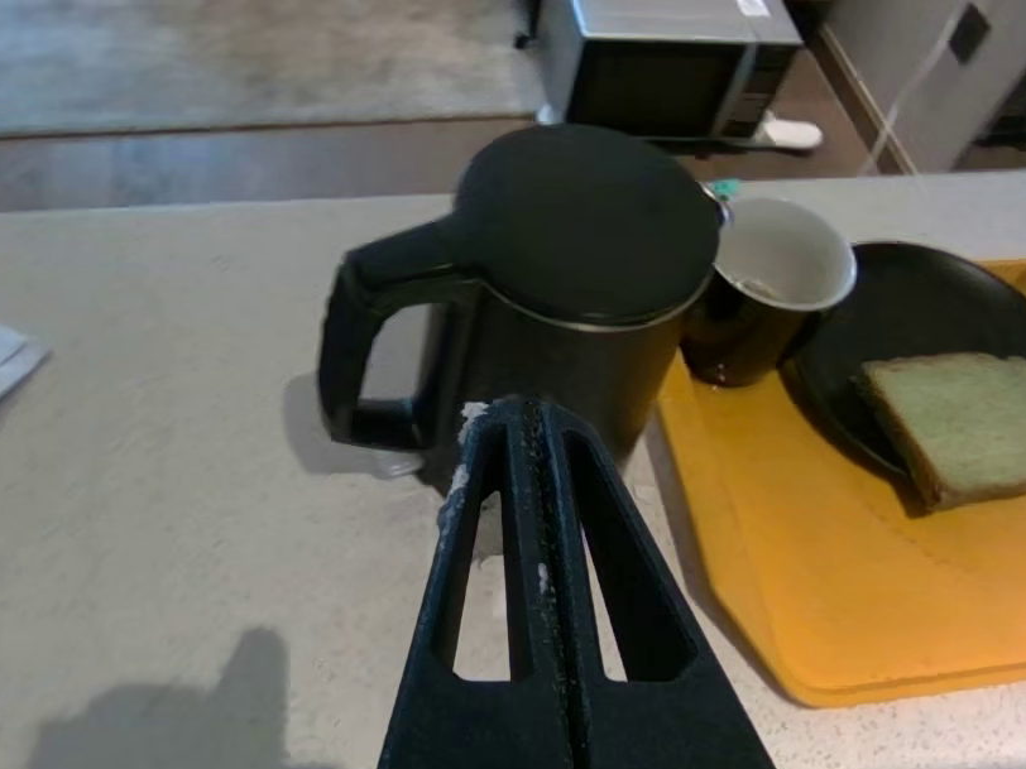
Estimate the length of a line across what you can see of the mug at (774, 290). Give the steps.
Actual size ~ 11.6 cm
Endpoints: (740, 385), (804, 207)
Apparent size = sqrt((804 - 740)**2 + (385 - 207)**2) = 189 px
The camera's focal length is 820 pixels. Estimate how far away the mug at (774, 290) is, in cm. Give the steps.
Distance from the camera = focal length * actual size / apparent size = 820 * 11.6 / 189 = 50.3 cm
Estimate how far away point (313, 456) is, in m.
0.504
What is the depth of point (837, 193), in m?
0.667
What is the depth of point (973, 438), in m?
0.509
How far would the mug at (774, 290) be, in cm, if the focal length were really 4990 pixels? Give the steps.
Distance from the camera = focal length * actual size / apparent size = 4990 * 11.6 / 189 = 306.3 cm
